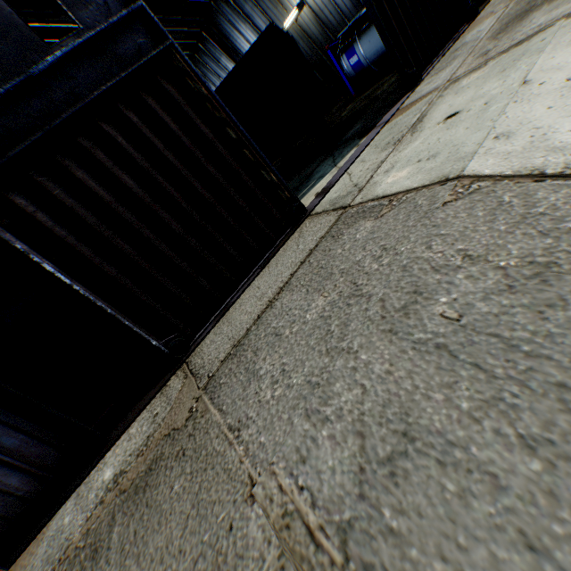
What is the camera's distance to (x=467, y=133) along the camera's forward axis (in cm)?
454

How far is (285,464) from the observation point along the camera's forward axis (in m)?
2.58

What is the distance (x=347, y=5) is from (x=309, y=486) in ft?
78.0

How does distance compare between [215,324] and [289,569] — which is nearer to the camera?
[289,569]

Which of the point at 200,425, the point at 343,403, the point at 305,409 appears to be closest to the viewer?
the point at 343,403

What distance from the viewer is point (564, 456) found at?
1.73 m

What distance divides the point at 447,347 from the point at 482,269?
915 mm

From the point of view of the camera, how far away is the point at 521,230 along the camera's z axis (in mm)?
2936

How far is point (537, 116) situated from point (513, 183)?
1.41 m

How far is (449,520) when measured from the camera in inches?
71.1

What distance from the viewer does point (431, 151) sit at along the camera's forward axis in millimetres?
4984

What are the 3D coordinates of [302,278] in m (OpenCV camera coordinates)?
(0.28, -0.11, 4.90)

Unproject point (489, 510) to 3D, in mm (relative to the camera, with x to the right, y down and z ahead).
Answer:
(1245, 1376, 1744)

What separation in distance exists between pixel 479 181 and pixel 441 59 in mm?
8531

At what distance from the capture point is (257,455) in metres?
2.83

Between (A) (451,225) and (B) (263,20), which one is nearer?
(A) (451,225)

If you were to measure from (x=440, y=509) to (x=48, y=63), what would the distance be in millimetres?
7583

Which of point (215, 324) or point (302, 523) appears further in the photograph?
point (215, 324)

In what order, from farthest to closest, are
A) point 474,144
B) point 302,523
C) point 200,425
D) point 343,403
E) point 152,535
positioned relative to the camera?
point 474,144, point 200,425, point 152,535, point 343,403, point 302,523

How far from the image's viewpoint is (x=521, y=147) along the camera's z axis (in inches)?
144

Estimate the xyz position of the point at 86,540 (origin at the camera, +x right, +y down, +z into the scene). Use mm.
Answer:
(-2648, 3382, 3791)

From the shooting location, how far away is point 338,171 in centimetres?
791

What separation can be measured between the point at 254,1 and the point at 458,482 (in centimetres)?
2698
